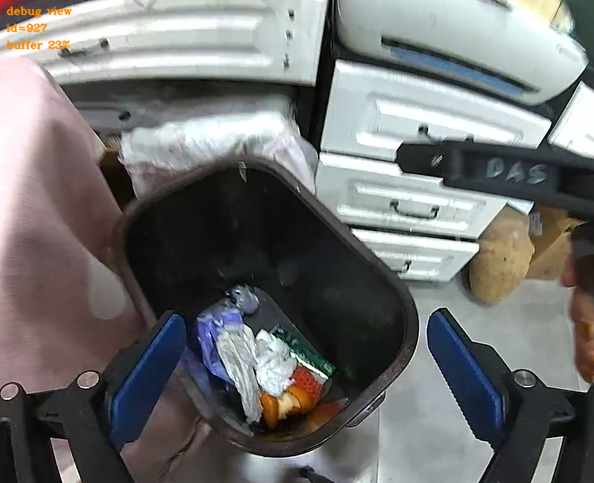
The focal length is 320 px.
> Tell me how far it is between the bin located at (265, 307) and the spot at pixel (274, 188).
26.4 centimetres.
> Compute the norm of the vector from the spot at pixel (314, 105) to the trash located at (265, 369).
42.9 centimetres.
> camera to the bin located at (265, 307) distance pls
56.6 centimetres.
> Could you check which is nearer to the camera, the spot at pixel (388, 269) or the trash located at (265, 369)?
The spot at pixel (388, 269).
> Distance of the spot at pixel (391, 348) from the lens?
31.2 centimetres.
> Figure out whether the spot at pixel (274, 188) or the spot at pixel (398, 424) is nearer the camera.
The spot at pixel (274, 188).
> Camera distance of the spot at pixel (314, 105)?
51.2 centimetres.
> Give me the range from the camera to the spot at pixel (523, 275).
76.4 centimetres.
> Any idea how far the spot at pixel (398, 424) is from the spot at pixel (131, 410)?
80.3 centimetres.
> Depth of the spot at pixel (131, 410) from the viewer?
6.9 centimetres.
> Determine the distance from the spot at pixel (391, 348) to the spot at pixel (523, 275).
72.4 centimetres.
